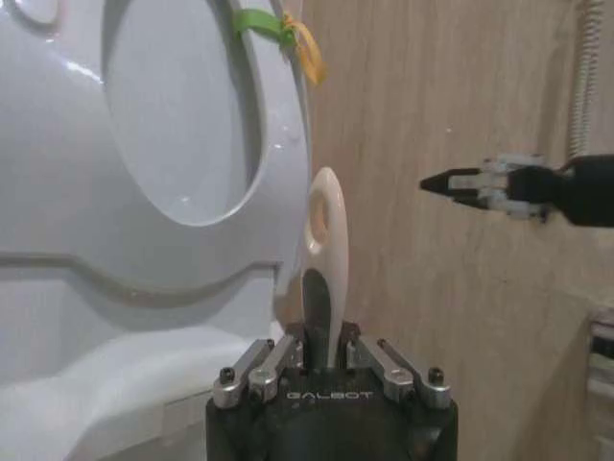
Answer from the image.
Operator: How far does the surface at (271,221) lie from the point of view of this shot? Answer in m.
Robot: 0.44 meters from the camera.
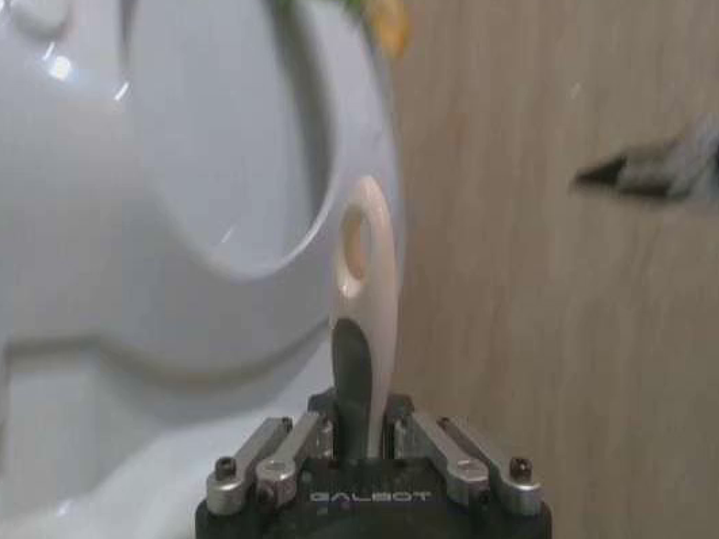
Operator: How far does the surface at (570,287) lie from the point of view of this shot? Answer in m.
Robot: 0.66 meters from the camera.
